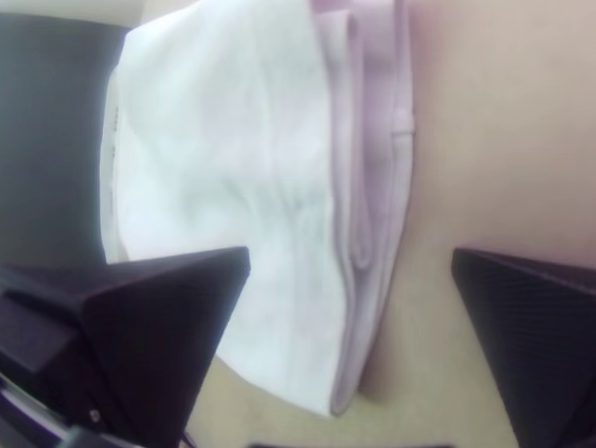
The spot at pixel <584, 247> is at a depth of 7.5 centimetres.
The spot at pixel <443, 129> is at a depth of 11.0 centimetres.
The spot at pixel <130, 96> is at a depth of 14.6 centimetres.
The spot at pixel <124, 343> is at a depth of 5.7 centimetres.
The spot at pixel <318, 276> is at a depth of 12.8 centimetres.
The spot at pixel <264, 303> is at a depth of 15.0 centimetres.
